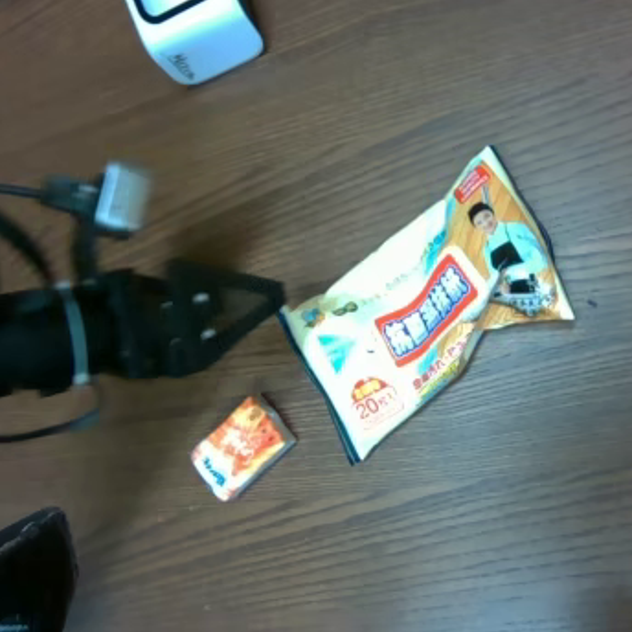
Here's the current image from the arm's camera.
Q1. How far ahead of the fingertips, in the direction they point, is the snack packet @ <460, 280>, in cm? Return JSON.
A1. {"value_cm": 31.6}

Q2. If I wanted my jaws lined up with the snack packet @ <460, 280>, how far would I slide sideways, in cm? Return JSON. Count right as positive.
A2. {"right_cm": 6.8}

